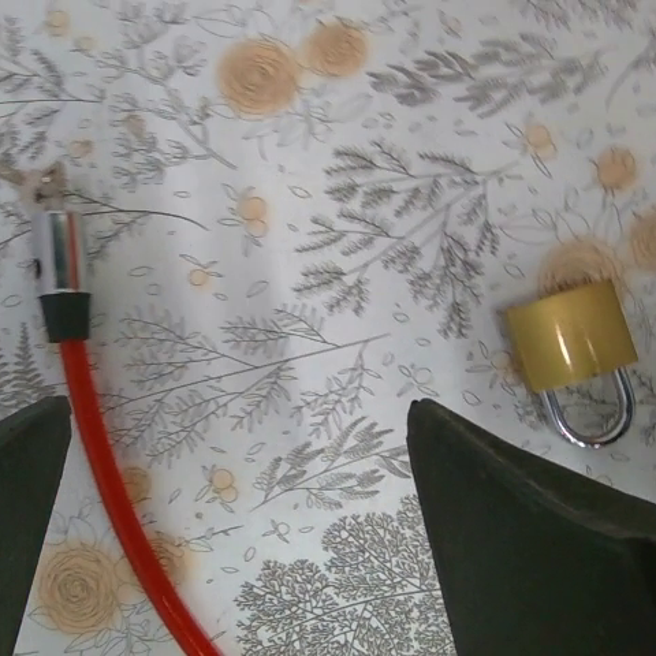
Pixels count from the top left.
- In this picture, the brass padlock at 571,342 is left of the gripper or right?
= right
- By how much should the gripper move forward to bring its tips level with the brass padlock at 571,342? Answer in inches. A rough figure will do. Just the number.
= 3
